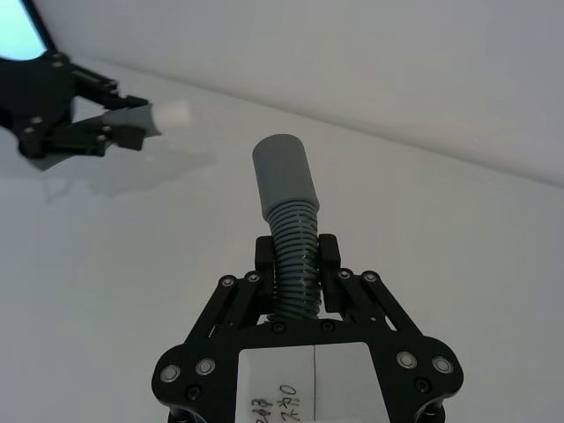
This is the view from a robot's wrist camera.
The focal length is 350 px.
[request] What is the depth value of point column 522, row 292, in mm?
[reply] Roughly 256 mm from the viewpoint.
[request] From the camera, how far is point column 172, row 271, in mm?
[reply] I'd say 307 mm.
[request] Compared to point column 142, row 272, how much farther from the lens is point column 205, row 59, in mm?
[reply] About 159 mm further away.
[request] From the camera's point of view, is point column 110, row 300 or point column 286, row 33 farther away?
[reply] Probably point column 286, row 33.
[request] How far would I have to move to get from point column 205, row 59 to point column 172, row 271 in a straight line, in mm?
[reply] Close to 305 mm.
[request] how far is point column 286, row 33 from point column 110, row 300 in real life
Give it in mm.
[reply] It comes to 323 mm.
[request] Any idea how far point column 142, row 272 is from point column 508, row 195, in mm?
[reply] Close to 348 mm.
